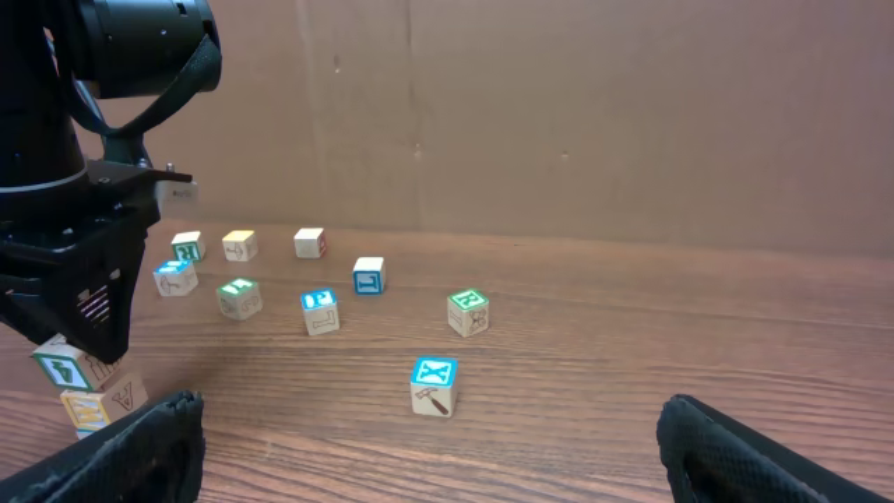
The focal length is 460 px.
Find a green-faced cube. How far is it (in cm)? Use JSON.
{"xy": [467, 302], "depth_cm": 41.9}
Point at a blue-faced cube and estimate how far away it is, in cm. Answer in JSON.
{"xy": [433, 379], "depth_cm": 32.5}
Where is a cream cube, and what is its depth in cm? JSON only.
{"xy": [240, 242], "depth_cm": 56.4}
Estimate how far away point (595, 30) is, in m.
0.50
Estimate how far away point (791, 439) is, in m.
0.31
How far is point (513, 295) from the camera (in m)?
0.49
